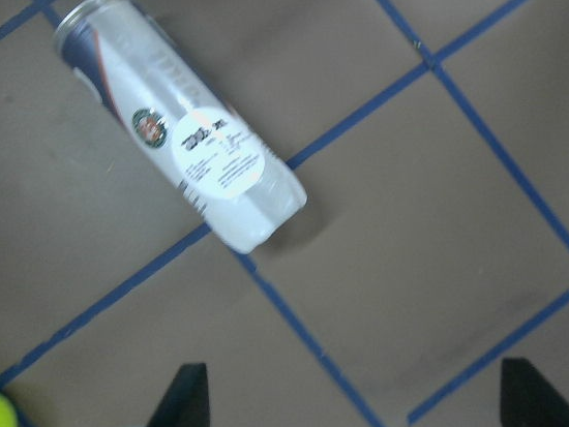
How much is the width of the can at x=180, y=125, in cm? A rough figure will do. roughly 7 centimeters
